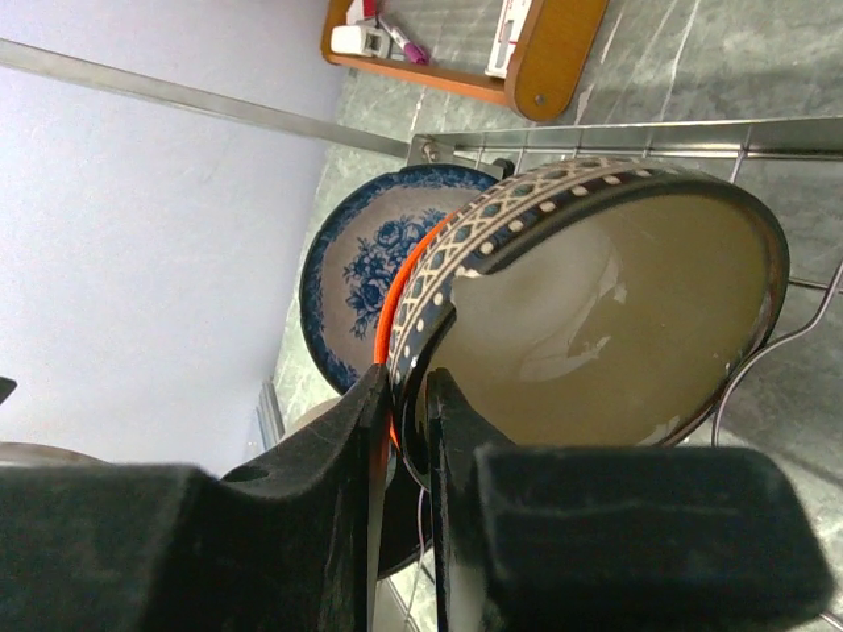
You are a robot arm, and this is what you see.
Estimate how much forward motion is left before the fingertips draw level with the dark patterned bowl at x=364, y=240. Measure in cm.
10.0 cm
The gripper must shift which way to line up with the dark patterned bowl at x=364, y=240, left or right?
left
